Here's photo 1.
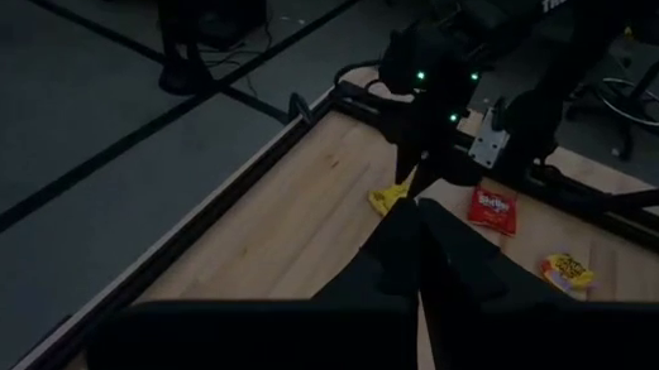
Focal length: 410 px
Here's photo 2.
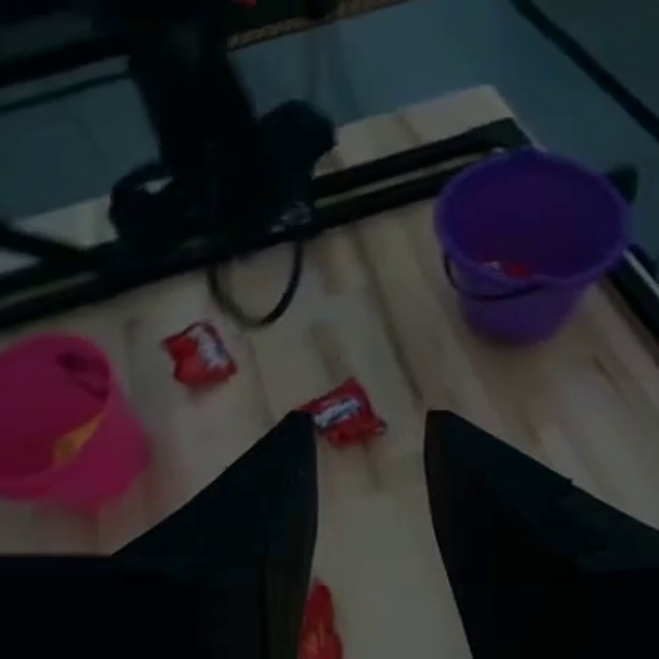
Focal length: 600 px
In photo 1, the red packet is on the right.
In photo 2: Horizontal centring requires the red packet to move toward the right.
